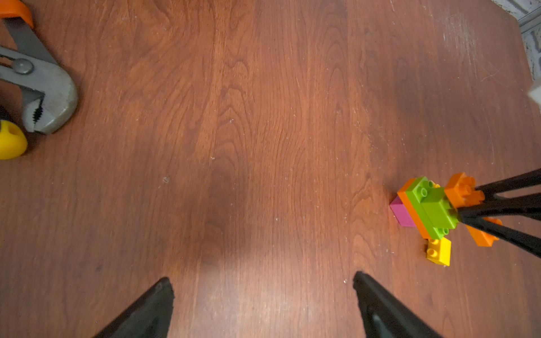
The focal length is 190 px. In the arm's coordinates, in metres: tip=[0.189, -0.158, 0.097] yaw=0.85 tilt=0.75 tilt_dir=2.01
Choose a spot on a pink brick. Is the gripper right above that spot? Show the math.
Pink brick: at (403, 215)
Where the gripper would land: (232, 250)
Error right in the picture: about 0.217 m
Error up in the picture: about 0.030 m
Picture right, in the arm's axes = (cos(yaw), sin(yaw)) = (cos(0.85), sin(0.85)) = (0.660, 0.751)
Picture up, in the arm's axes = (-sin(yaw), cos(yaw)) = (-0.751, 0.660)
Move = error right * picture right + error up * picture up = 0.217 * (0.660, 0.751) + 0.030 * (-0.751, 0.660) = (0.121, 0.183) m
Goal = tip + move = (0.189, -0.158) + (0.121, 0.183) = (0.310, 0.025) m
Distance to move = sqrt(0.121^2 + 0.183^2) = 0.219 m
Lined up (within 0.02 m)? 0.219 >= 0.02, so no
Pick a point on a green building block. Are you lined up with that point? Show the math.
Green building block: at (424, 211)
Where the gripper would land: (232, 250)
Error right in the picture: about 0.220 m
Error up in the picture: about 0.034 m
Picture right, in the arm's axes = (cos(yaw), sin(yaw)) = (cos(0.85), sin(0.85)) = (0.660, 0.751)
Picture up, in the arm's axes = (-sin(yaw), cos(yaw)) = (-0.751, 0.660)
Move = error right * picture right + error up * picture up = 0.220 * (0.660, 0.751) + 0.034 * (-0.751, 0.660) = (0.120, 0.188) m
Goal = tip + move = (0.189, -0.158) + (0.120, 0.188) = (0.309, 0.030) m
Distance to move = sqrt(0.120^2 + 0.188^2) = 0.223 m
Lined up (within 0.02 m)? 0.223 >= 0.02, so no
